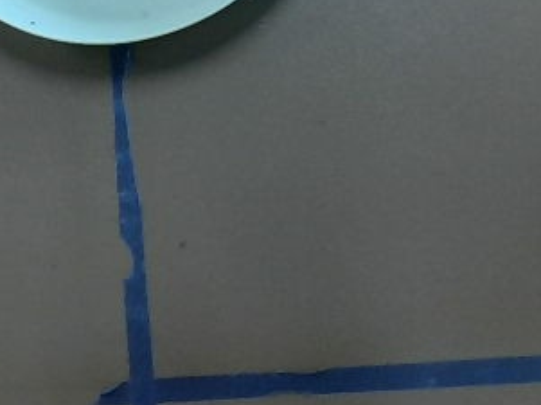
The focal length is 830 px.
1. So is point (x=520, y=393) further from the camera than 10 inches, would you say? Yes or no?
yes
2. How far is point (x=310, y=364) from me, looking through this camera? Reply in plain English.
From the viewpoint of this photo, point (x=310, y=364) is 12.9 inches away.
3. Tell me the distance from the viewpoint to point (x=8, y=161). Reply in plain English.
Point (x=8, y=161) lies at roughly 13.5 inches from the camera.
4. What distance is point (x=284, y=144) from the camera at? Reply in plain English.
The estimated depth of point (x=284, y=144) from the camera is 13.2 inches.
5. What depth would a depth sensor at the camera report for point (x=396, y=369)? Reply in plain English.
The z-distance from the camera to point (x=396, y=369) is 12.8 inches.
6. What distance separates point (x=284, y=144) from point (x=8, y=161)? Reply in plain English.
The actual distance between point (x=284, y=144) and point (x=8, y=161) is close to 4.6 inches.
